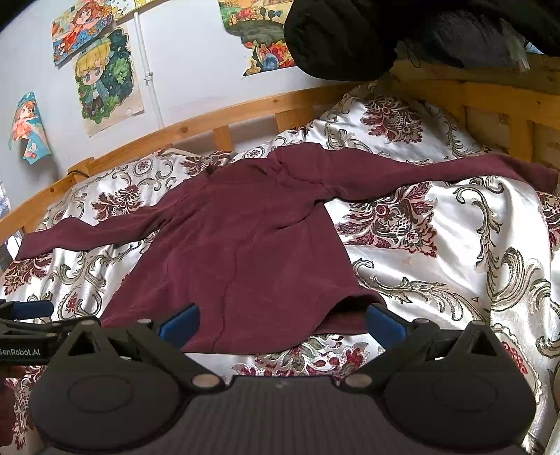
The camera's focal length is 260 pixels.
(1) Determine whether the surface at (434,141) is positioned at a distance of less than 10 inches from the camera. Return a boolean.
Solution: False
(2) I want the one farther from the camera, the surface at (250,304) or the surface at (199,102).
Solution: The surface at (199,102)
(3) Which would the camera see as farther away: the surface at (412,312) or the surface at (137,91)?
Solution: The surface at (137,91)
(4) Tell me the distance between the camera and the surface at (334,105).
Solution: 26.9 inches
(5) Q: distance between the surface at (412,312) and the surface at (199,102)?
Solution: 31.8 inches
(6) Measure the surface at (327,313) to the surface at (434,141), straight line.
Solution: 17.0 inches
